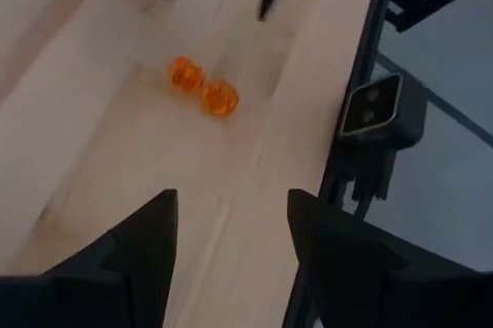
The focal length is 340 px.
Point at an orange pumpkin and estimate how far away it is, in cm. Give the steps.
Location: (219, 91)
Edges: (202, 98), (238, 98)
Apparent size = 238 − 202 = 36 px
Actual size ≈ 2.4 cm
Distance = focal length × actual size / apparent size = 340 × 2.4 / 36 = 22.7 cm
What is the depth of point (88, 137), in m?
0.19
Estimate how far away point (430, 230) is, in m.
1.50
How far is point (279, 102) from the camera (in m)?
0.24
